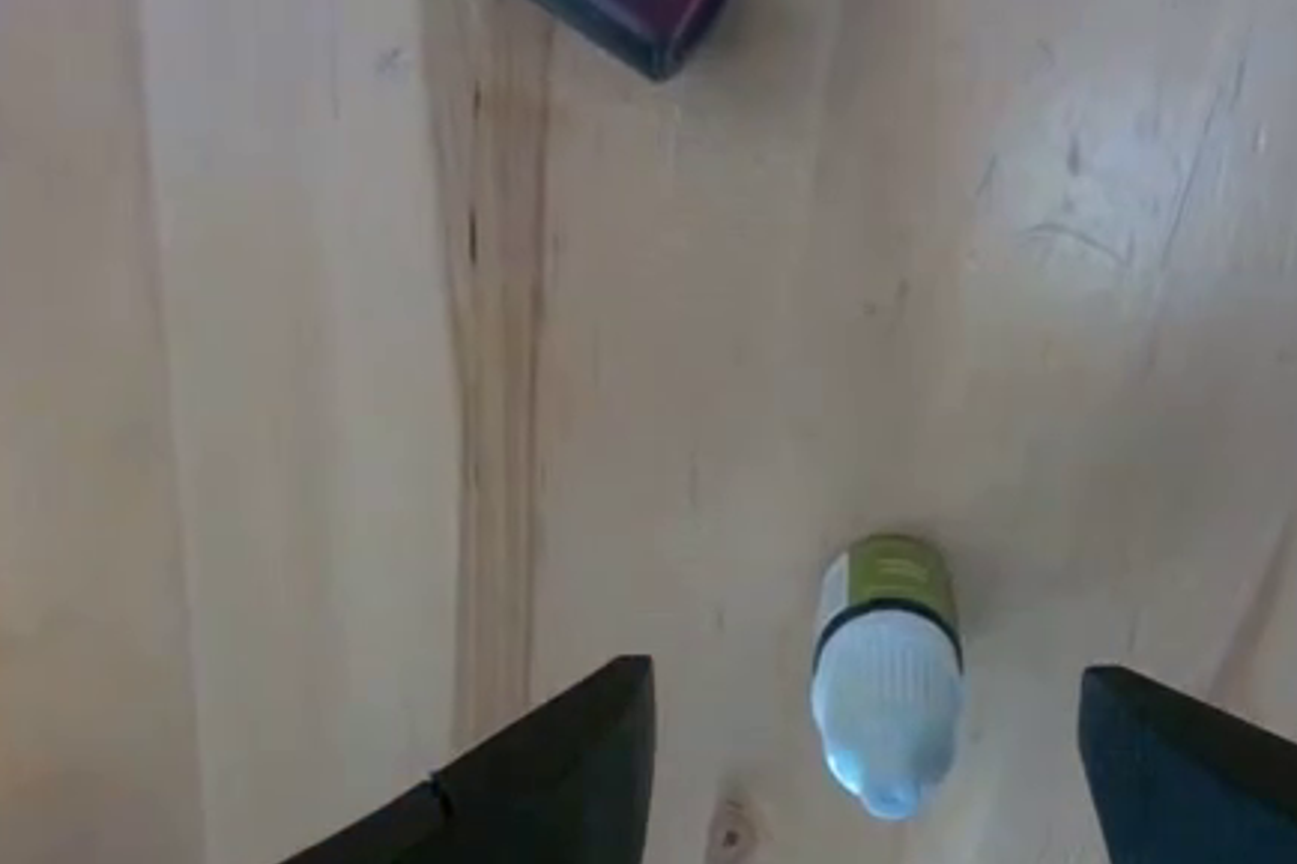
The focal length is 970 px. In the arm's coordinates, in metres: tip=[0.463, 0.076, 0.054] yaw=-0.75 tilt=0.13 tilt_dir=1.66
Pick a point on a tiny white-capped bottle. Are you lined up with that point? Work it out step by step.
Tiny white-capped bottle: pixel (889, 689)
Spot straight below the gripper: (872, 700)
Gap right in the image ≈ 0.001 m
Gap up in the image ≈ 0.001 m
Image right, in the arm's axes = (cos(yaw), sin(yaw)) = (cos(-0.75), sin(-0.75)) = (0.732, -0.682)
Image up, in the arm's axes = (-sin(yaw), cos(yaw)) = (0.682, 0.732)
Move = gap right × image right + gap up × image up = 0.001 × (0.732, -0.682) + 0.001 × (0.682, 0.732) = (0.001, 0.000) m
Goal = tip + move = (0.463, 0.076) + (0.001, 0.000) = (0.464, 0.076) m
Distance to move = √(0.001² + 0.000²) = 0.001 m
Lined up (within 0.02 m)? 0.001 < 0.02, so yes
